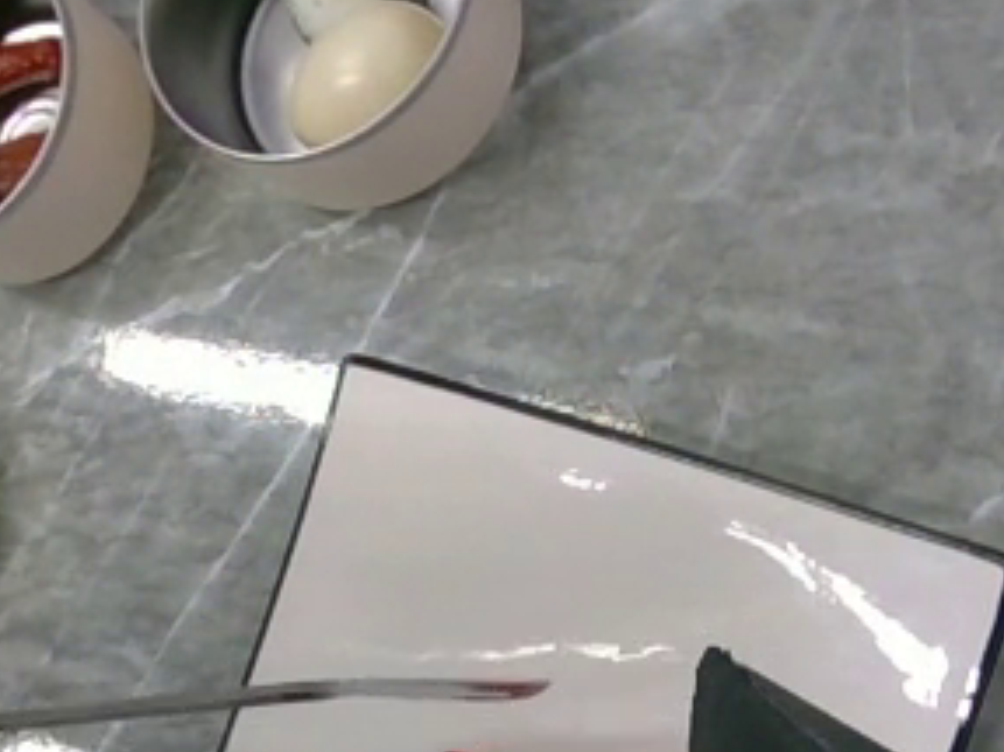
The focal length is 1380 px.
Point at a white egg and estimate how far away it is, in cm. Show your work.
Position in the image: (362, 68)
Edge pixels: (293, 132), (417, 9)
Size in the image = sqrt((417 - 293)**2 + (132 - 9)**2) = 175 px
Physical size ~ 5.6 cm
Distance from the camera = focal length * physical size / size in the image = 1380 * 5.6 / 175 = 44.2 cm
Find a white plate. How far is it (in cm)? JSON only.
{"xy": [477, 533], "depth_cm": 44.1}
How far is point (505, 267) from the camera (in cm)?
46.2
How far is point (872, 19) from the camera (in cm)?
42.0
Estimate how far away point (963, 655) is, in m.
0.38
